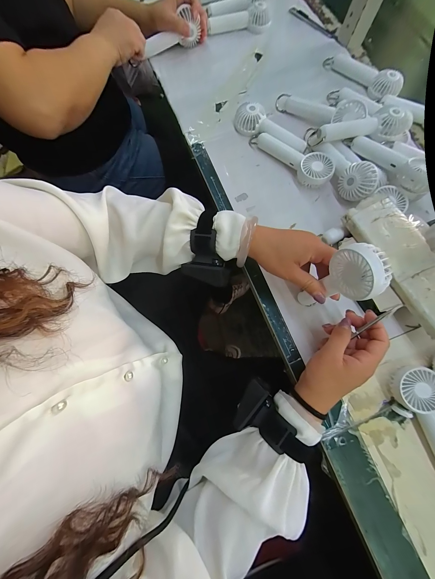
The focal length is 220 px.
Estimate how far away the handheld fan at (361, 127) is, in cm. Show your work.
Opposite edges: (312, 132), (411, 125)
Physical span ≈ 16.9 cm
Span in the image = sqrt((411 - 312)^2 + (132 - 125)^2) = 99 px
Depth = focal length * physical span / span in the image = 220 * 16.9 / 99 = 37.6 cm
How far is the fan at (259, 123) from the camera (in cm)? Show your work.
Opposite edges: (233, 120), (306, 142)
Physical span ≈ 14.1 cm
Span in the image = sqrt((306 - 233)^2 + (142 - 120)^2) = 76 px
Depth = focal length * physical span / span in the image = 220 * 14.1 / 76 = 40.8 cm
